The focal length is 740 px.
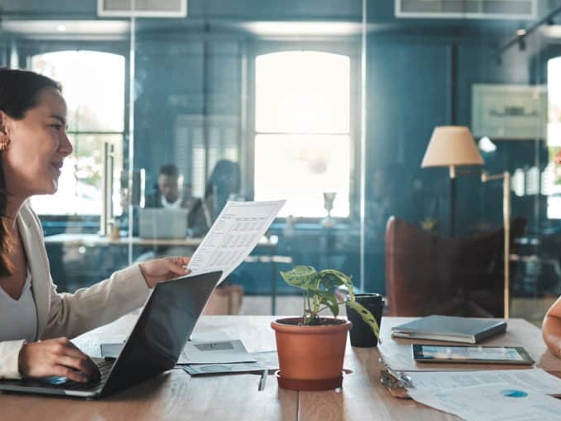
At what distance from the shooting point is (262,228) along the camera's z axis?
1.60 metres

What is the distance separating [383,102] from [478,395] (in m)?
4.01

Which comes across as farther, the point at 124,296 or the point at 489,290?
the point at 489,290

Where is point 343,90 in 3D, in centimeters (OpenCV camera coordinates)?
(42, -81, 503)

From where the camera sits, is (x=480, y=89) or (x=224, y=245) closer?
(x=224, y=245)

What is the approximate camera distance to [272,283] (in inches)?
198

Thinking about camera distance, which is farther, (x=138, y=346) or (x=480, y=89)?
(x=480, y=89)

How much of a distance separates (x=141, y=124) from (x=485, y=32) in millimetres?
2430

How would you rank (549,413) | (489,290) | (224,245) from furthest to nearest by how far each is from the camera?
(489,290) → (224,245) → (549,413)

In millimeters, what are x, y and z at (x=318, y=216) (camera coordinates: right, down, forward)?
(254, 39, 4991)

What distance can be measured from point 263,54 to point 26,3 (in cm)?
167

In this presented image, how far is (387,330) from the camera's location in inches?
74.4

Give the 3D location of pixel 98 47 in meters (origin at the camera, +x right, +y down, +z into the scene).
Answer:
(-1.23, -1.10, 5.13)

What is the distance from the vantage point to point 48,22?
516 cm

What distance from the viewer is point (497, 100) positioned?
5060 mm

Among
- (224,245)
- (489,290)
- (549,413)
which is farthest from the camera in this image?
(489,290)

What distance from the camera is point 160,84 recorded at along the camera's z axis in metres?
5.03

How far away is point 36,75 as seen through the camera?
1752 millimetres

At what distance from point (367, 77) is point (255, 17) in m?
0.86

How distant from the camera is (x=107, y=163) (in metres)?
5.03

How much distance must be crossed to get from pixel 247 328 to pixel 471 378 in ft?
2.48

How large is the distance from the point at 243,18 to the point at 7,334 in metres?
3.83

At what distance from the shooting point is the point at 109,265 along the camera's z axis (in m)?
5.14
